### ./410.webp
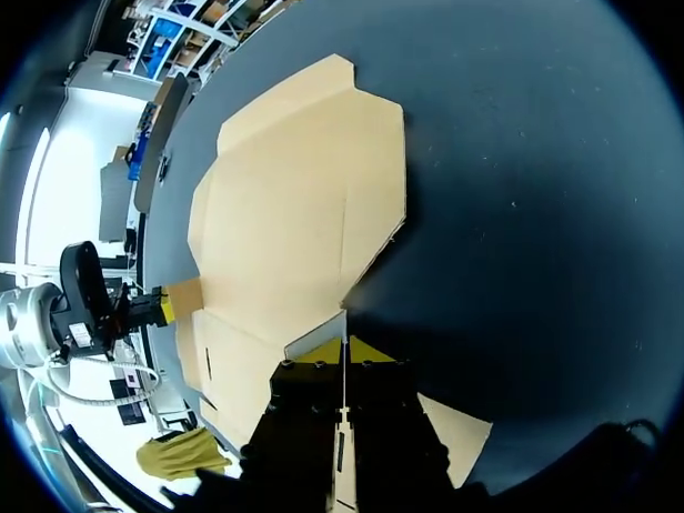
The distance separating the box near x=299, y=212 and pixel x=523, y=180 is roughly 12.5 cm.
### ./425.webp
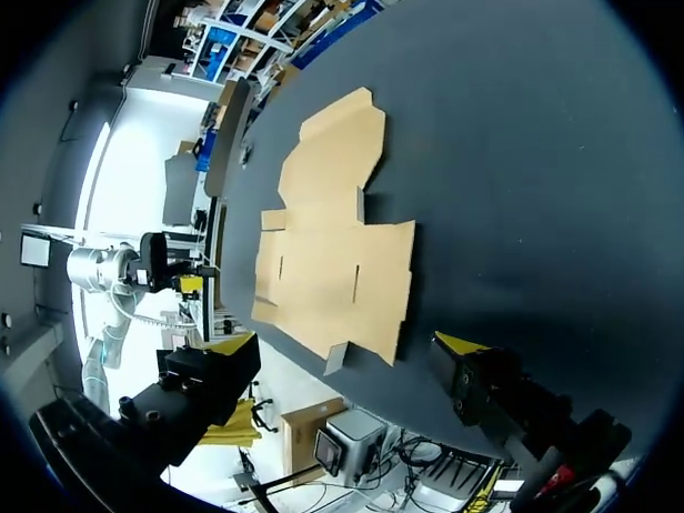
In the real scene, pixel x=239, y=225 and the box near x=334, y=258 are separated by 47.2 cm, point to point.
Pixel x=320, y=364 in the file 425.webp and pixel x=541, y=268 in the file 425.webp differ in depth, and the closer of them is pixel x=541, y=268 in the file 425.webp.
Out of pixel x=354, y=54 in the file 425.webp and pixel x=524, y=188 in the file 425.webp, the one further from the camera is pixel x=354, y=54 in the file 425.webp.
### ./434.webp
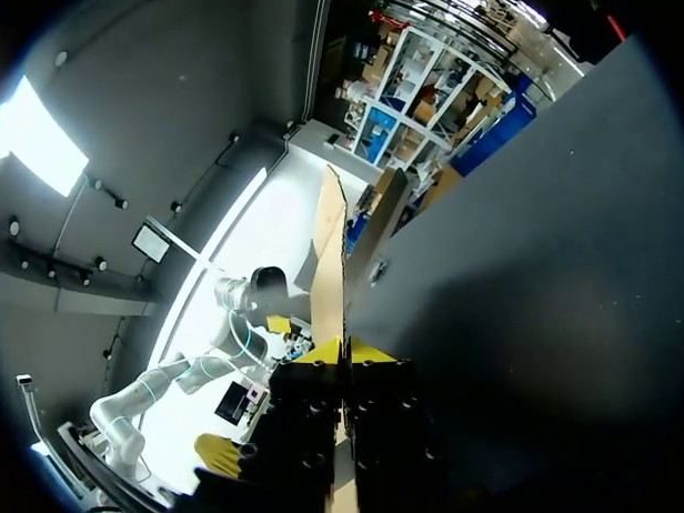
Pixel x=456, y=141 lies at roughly 219.0 cm from the camera.
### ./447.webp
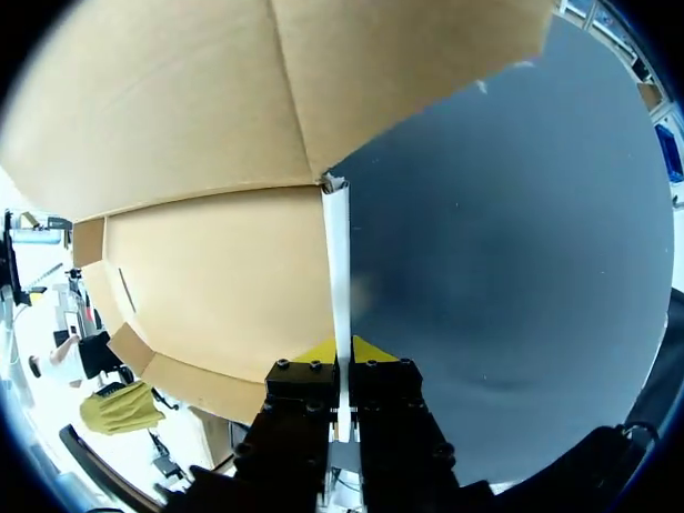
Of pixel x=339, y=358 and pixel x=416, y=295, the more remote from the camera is pixel x=416, y=295.
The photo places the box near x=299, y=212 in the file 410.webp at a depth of 14.3 cm.
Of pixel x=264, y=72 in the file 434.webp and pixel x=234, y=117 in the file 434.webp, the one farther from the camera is pixel x=234, y=117 in the file 434.webp.
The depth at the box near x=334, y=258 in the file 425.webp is 30.5 cm.
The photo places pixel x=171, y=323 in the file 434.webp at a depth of 269.0 cm.
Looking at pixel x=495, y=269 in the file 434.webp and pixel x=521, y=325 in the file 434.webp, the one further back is pixel x=495, y=269 in the file 434.webp.
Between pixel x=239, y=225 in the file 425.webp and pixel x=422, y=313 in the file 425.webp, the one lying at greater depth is pixel x=239, y=225 in the file 425.webp.
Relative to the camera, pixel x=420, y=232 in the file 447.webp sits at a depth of 16.8 cm.
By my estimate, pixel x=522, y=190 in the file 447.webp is 13.8 cm from the camera.
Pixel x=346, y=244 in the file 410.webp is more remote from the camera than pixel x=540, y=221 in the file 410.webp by 4.9 cm.
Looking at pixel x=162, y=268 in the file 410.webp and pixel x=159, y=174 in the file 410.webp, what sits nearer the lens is pixel x=162, y=268 in the file 410.webp.
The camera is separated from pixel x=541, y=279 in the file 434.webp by 14.1 cm.
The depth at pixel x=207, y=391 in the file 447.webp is 12.7 cm.
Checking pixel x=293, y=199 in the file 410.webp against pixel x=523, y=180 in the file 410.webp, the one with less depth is pixel x=523, y=180 in the file 410.webp.
